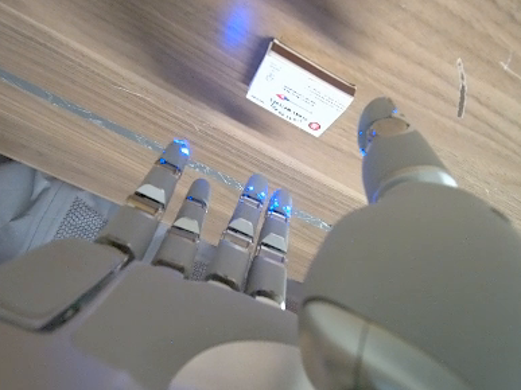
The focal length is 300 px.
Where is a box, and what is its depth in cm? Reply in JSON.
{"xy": [296, 89], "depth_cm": 16.9}
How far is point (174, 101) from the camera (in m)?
0.232
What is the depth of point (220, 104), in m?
0.219
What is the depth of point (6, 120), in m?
0.361
